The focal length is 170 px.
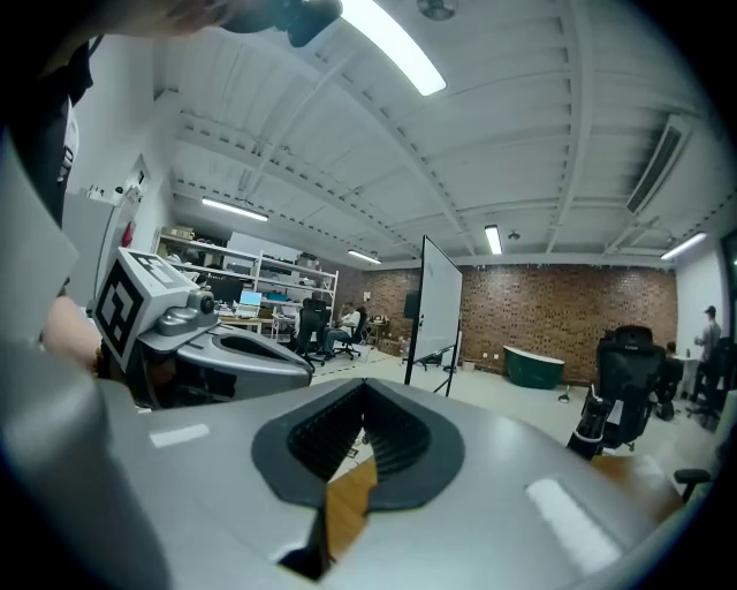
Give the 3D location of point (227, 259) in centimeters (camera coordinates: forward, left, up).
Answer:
(400.0, 388.4, 93.0)

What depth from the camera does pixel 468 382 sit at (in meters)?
2.799

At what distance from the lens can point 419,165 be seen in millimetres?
1665

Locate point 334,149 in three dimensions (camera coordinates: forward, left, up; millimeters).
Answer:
(1687, 394, 1701)

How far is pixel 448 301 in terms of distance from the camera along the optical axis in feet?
5.342

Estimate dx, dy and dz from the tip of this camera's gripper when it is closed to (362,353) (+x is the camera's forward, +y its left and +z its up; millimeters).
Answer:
(4071, 138, -1429)

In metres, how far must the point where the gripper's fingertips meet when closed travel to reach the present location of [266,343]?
0.114

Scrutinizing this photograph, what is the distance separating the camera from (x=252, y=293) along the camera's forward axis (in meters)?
2.627

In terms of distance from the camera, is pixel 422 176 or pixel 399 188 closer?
pixel 422 176

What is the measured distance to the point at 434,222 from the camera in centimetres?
313.2

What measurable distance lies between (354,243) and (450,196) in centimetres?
311.8

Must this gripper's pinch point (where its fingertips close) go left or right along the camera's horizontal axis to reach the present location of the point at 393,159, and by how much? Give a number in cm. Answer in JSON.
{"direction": "right", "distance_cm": 31.0}

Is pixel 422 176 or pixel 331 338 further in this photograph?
pixel 331 338

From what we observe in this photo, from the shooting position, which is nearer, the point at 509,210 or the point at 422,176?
the point at 422,176

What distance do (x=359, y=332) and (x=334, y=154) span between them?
339.8 centimetres

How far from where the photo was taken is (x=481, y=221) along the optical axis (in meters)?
2.766

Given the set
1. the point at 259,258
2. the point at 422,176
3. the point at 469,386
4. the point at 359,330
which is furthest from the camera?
the point at 359,330

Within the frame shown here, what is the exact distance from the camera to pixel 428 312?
4.141ft

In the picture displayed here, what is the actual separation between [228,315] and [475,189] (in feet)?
13.219

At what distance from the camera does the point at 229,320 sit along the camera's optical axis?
6.464 feet

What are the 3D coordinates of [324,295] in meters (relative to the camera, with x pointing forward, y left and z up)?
(5.165, 1.327, -0.063)

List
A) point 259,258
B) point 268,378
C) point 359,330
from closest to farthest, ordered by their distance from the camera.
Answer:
point 268,378 → point 259,258 → point 359,330

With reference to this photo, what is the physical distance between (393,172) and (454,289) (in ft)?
5.536

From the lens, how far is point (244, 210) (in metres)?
2.407

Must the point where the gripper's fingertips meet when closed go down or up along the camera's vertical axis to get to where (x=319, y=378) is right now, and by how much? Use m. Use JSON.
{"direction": "down", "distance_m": 1.232}

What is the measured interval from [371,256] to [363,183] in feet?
7.878

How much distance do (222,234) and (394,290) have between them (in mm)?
4941
